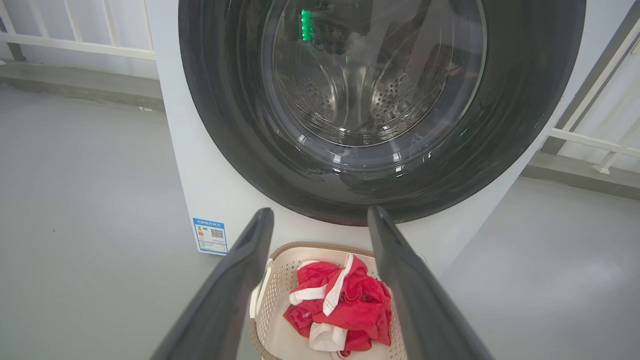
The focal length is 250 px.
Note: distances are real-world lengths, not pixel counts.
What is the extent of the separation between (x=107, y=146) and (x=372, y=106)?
967 millimetres

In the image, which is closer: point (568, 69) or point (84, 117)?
point (568, 69)

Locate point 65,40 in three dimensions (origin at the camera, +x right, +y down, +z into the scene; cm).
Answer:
(-111.3, -59.2, 98.6)

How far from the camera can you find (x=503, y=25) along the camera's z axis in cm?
26.4

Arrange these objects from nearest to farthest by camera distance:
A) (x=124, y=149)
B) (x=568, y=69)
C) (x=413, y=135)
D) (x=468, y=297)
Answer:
1. (x=568, y=69)
2. (x=413, y=135)
3. (x=468, y=297)
4. (x=124, y=149)

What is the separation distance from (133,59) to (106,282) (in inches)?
40.66

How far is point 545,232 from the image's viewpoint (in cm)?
83.7

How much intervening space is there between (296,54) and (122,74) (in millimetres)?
1249

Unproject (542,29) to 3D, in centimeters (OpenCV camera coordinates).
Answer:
(24.1, -15.9, 25.0)

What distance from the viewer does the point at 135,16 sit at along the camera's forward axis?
92.1 centimetres

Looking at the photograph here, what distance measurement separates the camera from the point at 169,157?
0.849 m

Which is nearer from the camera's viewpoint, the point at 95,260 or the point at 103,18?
the point at 95,260

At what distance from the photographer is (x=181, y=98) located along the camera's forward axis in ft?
1.176

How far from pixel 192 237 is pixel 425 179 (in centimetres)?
55.8

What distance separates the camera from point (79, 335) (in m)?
0.408

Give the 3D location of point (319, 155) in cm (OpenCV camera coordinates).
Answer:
(0.0, -3.3, 40.7)

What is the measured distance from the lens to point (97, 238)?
22.45 inches

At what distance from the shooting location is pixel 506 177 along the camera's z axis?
397 mm

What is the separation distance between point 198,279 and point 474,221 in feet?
1.893

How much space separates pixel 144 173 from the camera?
77.1cm

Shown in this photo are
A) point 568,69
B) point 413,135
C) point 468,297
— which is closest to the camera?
point 568,69

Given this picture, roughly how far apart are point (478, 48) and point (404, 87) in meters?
0.102

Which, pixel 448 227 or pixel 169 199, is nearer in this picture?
pixel 448 227
